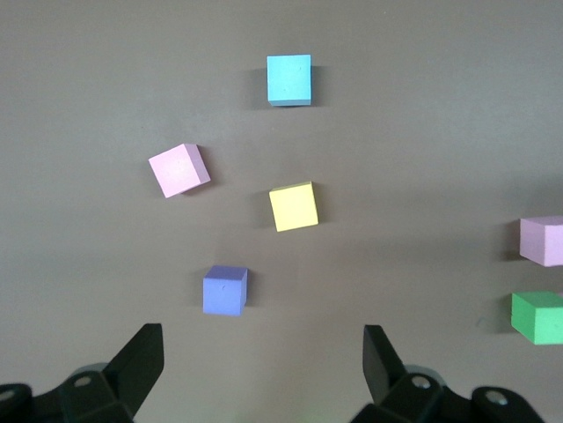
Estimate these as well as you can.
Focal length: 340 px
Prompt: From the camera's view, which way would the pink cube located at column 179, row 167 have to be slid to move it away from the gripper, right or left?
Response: Left

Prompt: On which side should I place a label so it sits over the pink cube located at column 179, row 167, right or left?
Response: Left

